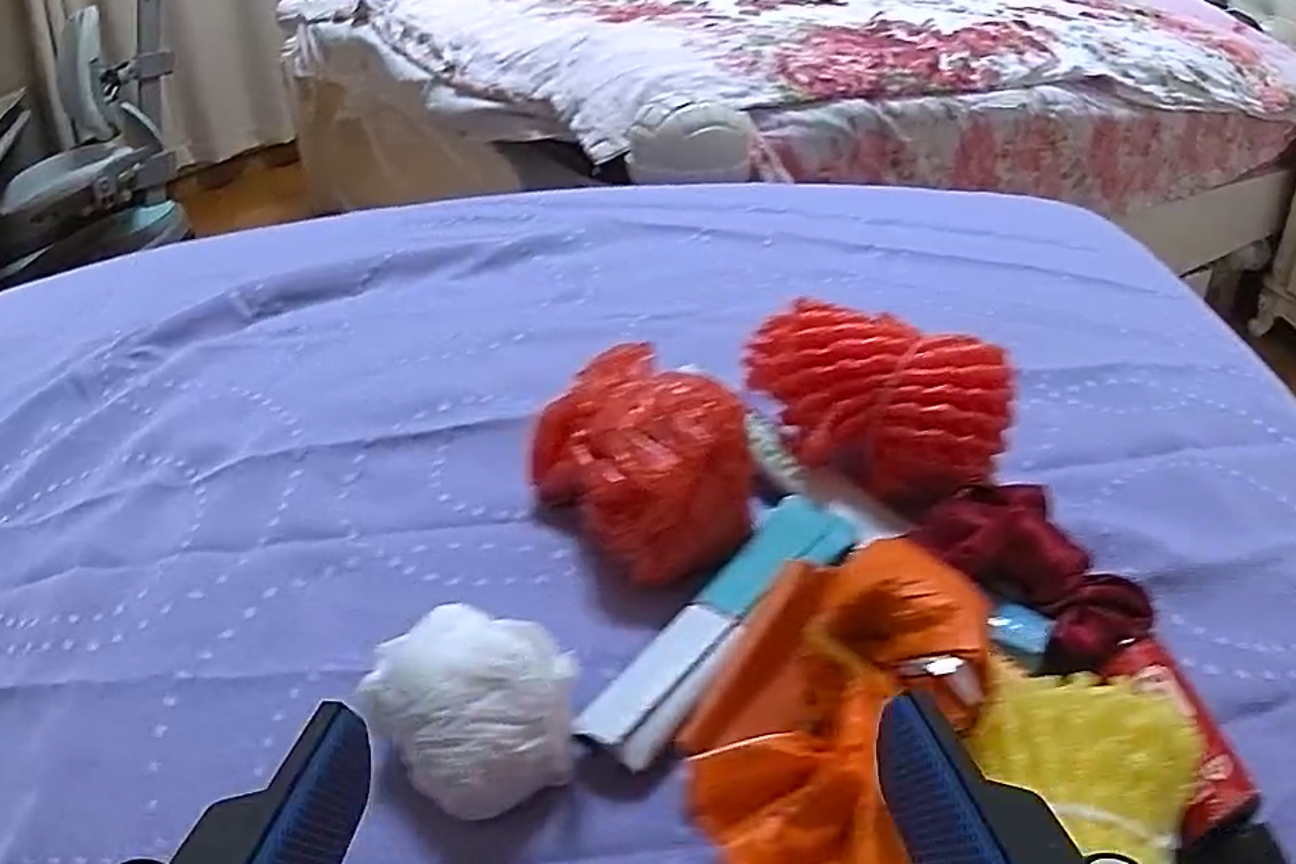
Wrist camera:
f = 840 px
Determine whether the orange wrapper at (800,781) or the lavender cloth at (94,540) is closer to the camera.
Answer: The orange wrapper.
Width across the white crumpled ball at (473,723), please.
Answer: Around 0.043 metres.
What depth would a depth sensor at the camera report for the grey chair at (94,156)?
Answer: Around 1.766 metres.
